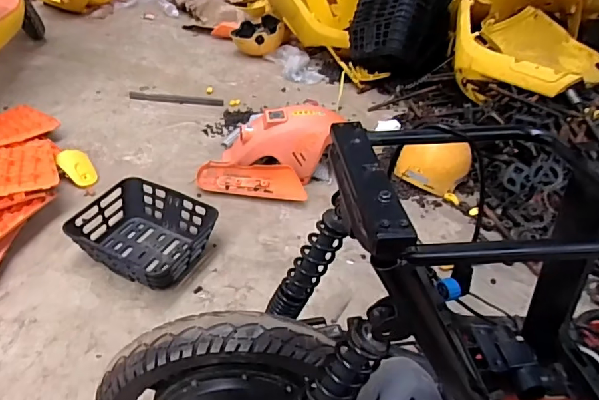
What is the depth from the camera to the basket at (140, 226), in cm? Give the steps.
Edges: (73, 215), (195, 266)
Real size parallel to the image plane ≈ 34.5 cm
Apparent size = √((195 - 73)² + (266 - 215)²) = 132 px
Focal length ≈ 460 px
Depth = focal length · real size / apparent size = 460 · 34.5 / 132 = 120.2 cm
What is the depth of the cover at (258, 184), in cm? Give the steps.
Edges: (196, 175), (303, 184)
Real size parallel to the image plane ≈ 33.6 cm
Apparent size = √((303 - 196)² + (184 - 175)²) = 107 px
Depth = focal length · real size / apparent size = 460 · 33.6 / 107 = 144.4 cm
